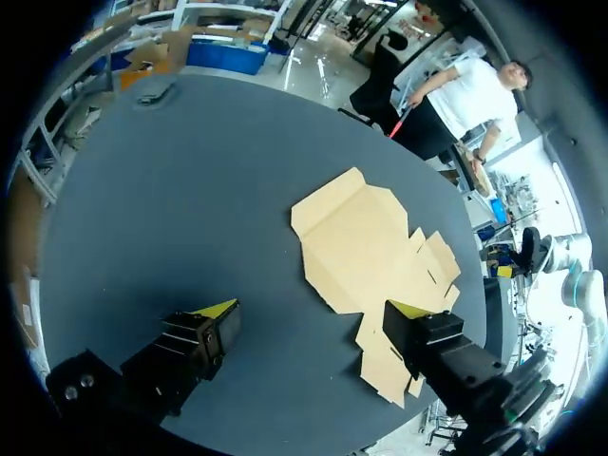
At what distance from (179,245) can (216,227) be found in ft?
0.165

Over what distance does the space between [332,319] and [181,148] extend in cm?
31.8

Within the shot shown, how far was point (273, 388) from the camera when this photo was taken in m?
0.179

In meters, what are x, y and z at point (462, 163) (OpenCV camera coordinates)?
(1.116, -0.530, 1.115)

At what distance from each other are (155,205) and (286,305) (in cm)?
20.3

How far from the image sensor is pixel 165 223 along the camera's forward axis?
18.7cm

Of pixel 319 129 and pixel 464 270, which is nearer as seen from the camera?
pixel 319 129

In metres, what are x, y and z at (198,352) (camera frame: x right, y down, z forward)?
(-0.043, 0.045, 0.057)

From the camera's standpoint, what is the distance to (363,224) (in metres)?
0.328

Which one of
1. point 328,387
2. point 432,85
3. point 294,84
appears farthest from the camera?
point 294,84

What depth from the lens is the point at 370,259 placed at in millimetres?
309

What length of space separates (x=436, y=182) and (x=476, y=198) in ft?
3.185

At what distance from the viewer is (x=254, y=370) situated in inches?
7.05

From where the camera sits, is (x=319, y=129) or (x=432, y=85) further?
(x=432, y=85)

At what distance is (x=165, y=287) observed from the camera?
0.548ft

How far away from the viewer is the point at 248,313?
0.664 feet

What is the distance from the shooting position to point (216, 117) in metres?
0.266

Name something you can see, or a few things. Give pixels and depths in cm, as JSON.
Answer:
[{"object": "box", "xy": [370, 256], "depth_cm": 31.1}]
